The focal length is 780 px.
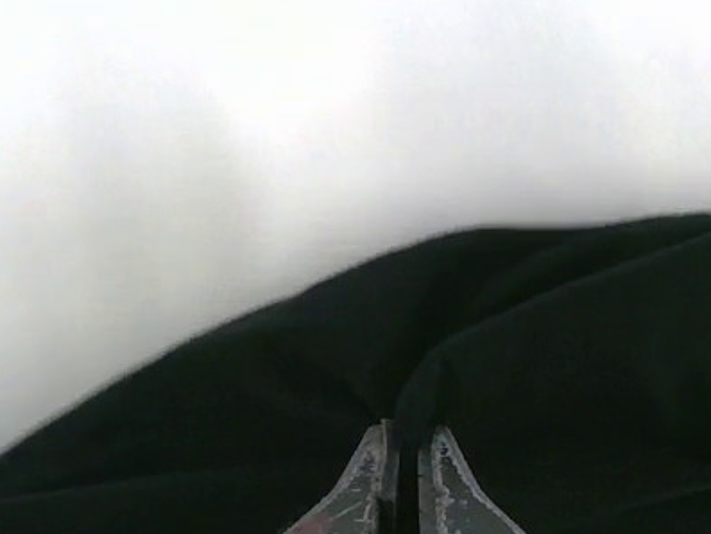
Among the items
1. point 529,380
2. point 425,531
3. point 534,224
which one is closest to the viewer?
point 425,531

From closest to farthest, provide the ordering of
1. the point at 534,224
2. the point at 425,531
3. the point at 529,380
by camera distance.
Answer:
1. the point at 425,531
2. the point at 529,380
3. the point at 534,224

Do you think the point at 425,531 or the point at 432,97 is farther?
the point at 432,97

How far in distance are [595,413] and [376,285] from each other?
0.225 ft

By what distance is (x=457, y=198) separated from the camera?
227mm

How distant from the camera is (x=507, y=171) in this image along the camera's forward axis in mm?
227

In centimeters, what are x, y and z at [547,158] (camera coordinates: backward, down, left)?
(-22.7, -3.2, -5.7)

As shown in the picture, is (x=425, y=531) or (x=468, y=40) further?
(x=468, y=40)

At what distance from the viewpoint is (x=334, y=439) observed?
20.6 cm

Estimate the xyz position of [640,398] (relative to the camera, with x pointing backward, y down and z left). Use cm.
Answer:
(-19.8, 3.5, -7.6)

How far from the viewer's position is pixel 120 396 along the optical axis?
21.6cm

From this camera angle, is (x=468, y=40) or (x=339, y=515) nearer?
(x=339, y=515)

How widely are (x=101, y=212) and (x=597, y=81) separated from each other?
15.0 cm

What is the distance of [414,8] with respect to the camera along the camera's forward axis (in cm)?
23.7

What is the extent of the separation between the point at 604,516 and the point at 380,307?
8.2 cm

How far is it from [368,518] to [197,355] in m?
0.128

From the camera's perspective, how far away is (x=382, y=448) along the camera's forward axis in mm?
125

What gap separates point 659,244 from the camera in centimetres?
21.3

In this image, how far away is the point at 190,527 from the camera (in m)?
0.205

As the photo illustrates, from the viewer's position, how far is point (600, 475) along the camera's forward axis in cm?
19.9

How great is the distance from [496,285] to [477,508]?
0.120 meters

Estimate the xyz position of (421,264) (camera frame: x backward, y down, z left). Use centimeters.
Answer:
(-21.6, -0.1, -1.9)
